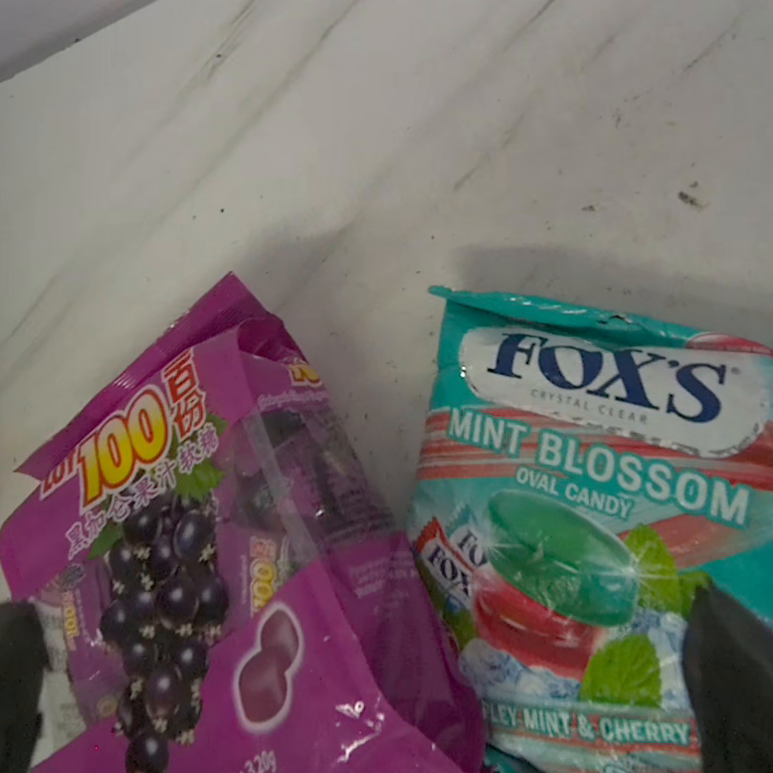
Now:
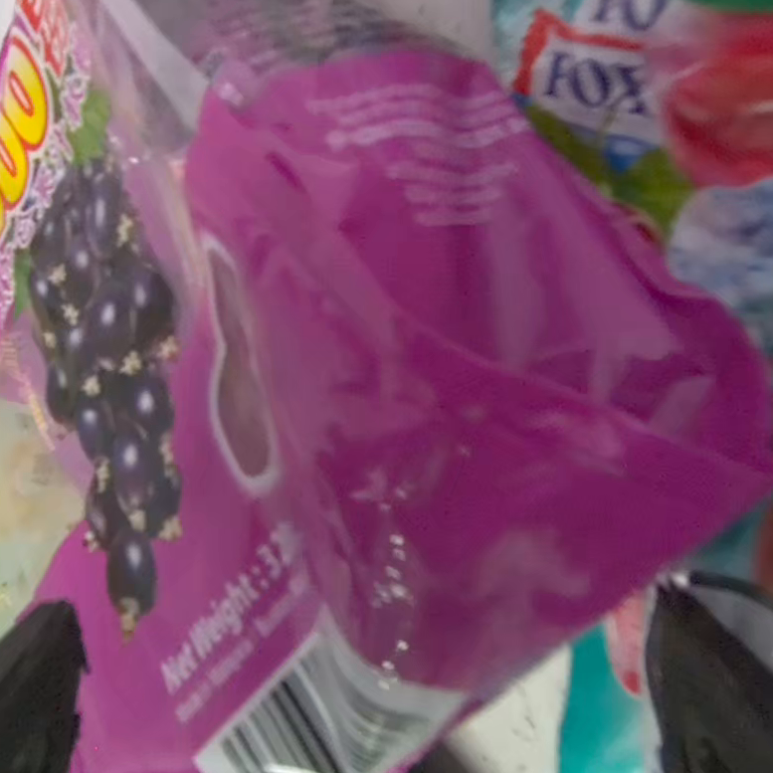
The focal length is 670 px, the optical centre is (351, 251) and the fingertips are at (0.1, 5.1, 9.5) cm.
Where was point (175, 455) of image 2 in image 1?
[201, 694]
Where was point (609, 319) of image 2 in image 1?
[430, 685]
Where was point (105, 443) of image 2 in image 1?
[145, 669]
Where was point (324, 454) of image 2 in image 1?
[319, 730]
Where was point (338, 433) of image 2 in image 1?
[329, 723]
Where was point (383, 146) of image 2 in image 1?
[372, 600]
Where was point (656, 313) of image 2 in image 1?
[450, 690]
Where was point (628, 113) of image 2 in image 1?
[460, 590]
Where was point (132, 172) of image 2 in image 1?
[221, 524]
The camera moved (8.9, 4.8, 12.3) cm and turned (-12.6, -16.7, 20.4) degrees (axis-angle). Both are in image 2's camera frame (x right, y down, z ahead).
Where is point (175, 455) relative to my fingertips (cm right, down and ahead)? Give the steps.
Same point in image 1: (201, 694)
Lens distortion: small
Without the rotation = (201, 694) rotated by (12.6, 16.7, -20.4) degrees = (523, 500)
Parallax in x = 523 - 175 = 348 px
Pixels from centre = 523 - 351 = 172 px
Depth = (focal length * move right - pixels from centre * move ahead) / parallax = (670 * 8.9 - 172 * 12.3) / 348 = (5963 - 2115.6) / 348 = 3847.4 / 348 = 11.1 cm
Right of the camera ≈ -2.9 cm
Down from the camera ≈ 3.1 cm
Offset = (right, down, depth) - fingertips = (-2.9, 3.1, 11.1) - (0.1, 5.1, 9.5) = (-3.0, -2.0, 1.6) cm
Between the fingers? no
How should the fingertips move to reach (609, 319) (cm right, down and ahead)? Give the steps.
Same point in image 1: (430, 685)
Lens distortion: small, but non-square pixels can throw off triangulation
Depth ≈ 8.9 cm
Right of the camera = (x - centre x) * depth / focal length = (609 - 351) * 8.9 / 670 = 3.4 cm
Down from the camera = (y - centre y) * depth / focal length = (319 - 251) * 8.9 / 670 = 0.9 cm
Offset = (right, down, depth) - fingertips = (3.4, 0.9, 8.9) - (0.1, 5.1, 9.5) = (3.3, -4.2, -0.6) cm
Between the fingers? no
